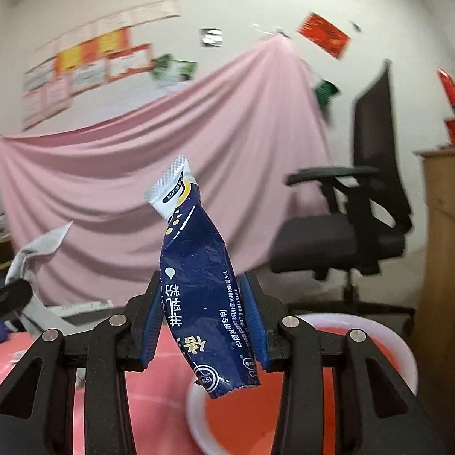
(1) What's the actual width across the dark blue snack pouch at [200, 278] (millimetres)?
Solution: Approximately 35 millimetres.
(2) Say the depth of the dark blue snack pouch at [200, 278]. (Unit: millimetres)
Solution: Looks like 106 millimetres.
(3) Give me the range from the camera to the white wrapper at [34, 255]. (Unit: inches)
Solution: Approximately 5.5 inches.
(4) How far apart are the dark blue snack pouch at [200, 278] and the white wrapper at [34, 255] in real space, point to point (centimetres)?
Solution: Roughly 13.0 centimetres.
